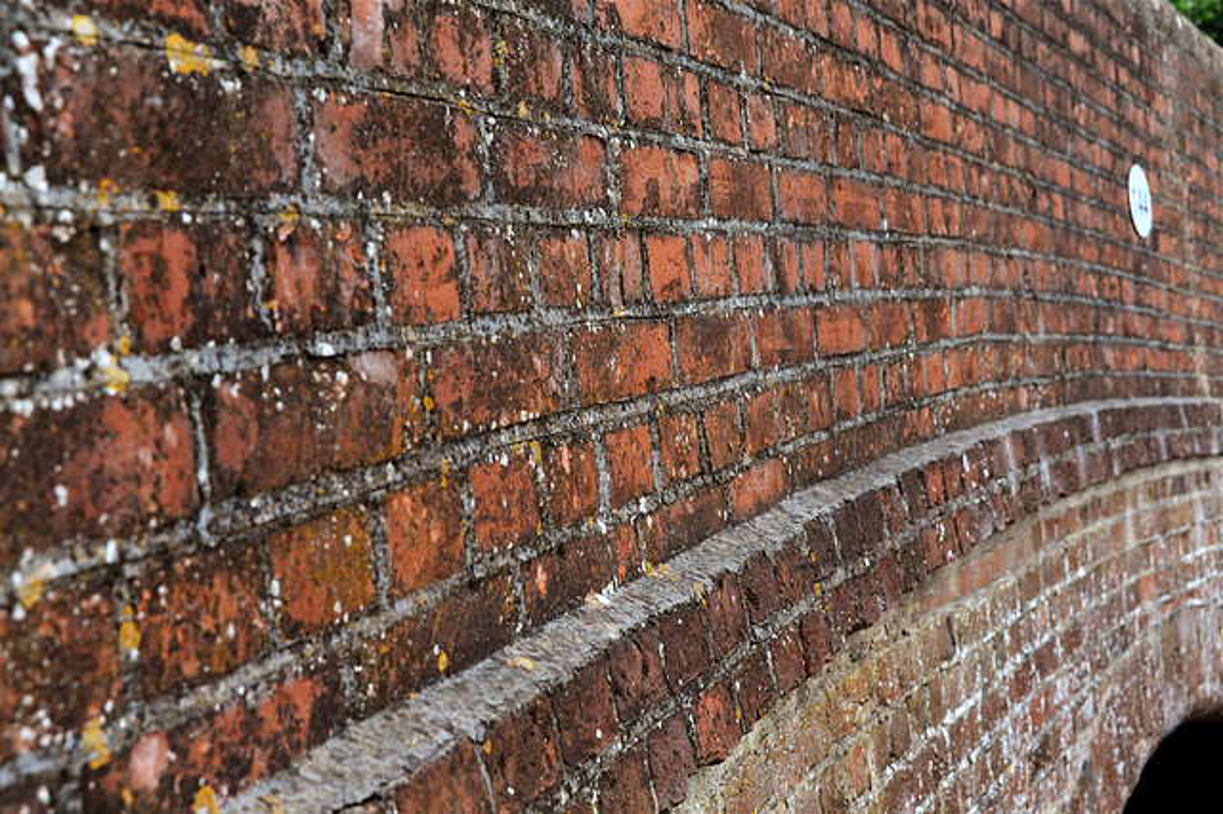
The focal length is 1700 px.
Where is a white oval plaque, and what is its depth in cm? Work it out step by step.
Pixel: (1139, 201)
Edges: (1136, 165), (1143, 235)
Size in the image = sqrt((1143 - 1136)^2 + (235 - 165)^2) = 70 px
Real size ≈ 20.0 cm
Distance from the camera = focal length * real size / size in the image = 1700 * 20.0 / 70 = 485.7 cm
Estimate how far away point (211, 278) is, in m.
2.05
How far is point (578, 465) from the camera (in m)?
2.47
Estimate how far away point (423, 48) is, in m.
2.28
